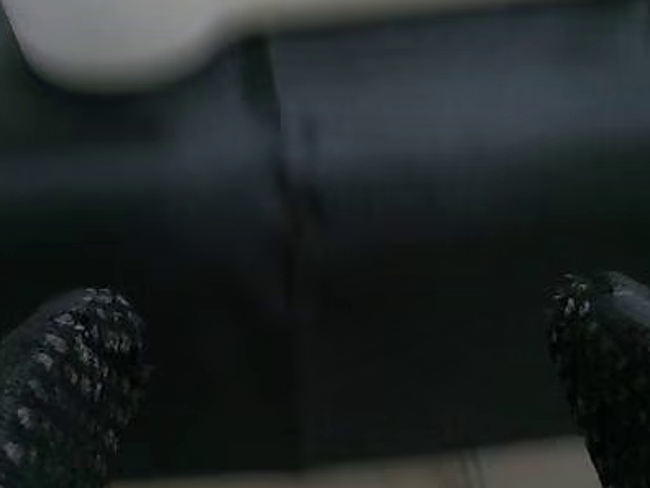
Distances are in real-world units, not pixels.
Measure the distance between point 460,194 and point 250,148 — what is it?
2.00 inches

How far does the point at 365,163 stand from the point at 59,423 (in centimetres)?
10.2

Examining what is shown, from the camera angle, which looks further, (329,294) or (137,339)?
(329,294)

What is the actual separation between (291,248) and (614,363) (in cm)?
9.3

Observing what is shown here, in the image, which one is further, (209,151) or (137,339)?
(209,151)

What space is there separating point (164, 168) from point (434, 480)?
2.376 feet

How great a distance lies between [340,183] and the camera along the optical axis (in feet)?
0.516

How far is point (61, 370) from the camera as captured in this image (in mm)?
73

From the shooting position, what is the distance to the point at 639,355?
76mm

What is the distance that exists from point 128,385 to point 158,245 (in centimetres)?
6.9

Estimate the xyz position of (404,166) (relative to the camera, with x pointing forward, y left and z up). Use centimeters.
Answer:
(15.8, -1.9, 1.8)

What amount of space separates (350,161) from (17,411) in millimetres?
106

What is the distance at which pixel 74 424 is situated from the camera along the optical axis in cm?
7.4

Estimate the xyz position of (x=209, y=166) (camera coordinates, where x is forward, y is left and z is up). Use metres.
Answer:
(0.153, 0.027, 0.018)

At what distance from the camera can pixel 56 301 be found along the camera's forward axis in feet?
0.275

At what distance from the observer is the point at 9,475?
0.059 metres

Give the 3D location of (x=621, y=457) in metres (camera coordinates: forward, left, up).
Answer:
(0.079, -0.035, -0.025)

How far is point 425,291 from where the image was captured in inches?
6.77

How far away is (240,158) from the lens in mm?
154

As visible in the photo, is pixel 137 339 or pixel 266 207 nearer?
pixel 137 339

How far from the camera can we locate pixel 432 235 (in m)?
0.165
